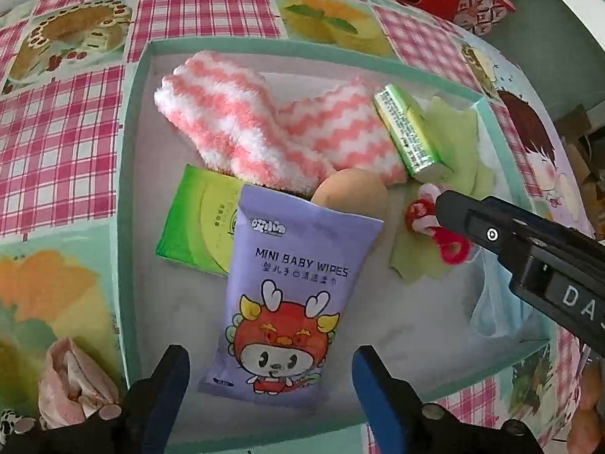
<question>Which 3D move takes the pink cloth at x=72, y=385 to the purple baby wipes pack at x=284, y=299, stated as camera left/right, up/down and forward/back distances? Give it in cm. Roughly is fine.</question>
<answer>10 to the right, 4 up and 1 forward</answer>
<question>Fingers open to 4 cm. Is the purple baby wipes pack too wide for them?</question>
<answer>yes</answer>
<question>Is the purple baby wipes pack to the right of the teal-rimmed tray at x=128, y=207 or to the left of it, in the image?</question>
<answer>right</answer>
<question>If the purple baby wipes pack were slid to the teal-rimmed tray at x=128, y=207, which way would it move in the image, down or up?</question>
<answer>up</answer>
